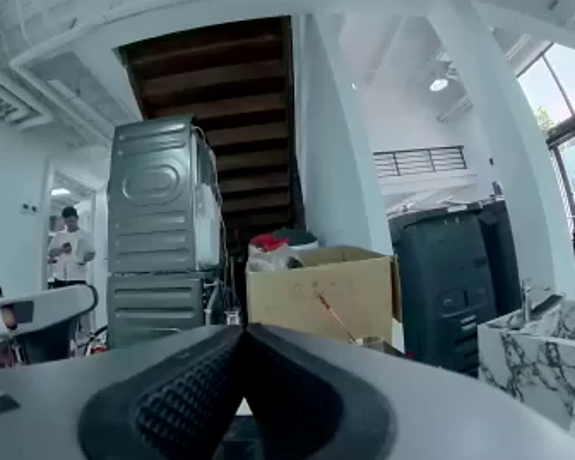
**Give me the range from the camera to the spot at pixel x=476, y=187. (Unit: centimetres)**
Approximately 639.5 centimetres.

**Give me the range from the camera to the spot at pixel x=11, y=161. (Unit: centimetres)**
Approximately 156.0 centimetres.

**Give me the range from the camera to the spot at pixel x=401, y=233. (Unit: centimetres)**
Approximately 136.7 centimetres.

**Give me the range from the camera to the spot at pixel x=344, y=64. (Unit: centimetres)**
Approximately 129.7 centimetres.

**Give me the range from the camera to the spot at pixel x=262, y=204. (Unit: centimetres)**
Approximately 277.7 centimetres.

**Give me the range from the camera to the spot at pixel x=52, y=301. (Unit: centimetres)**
Approximately 17.4 centimetres.

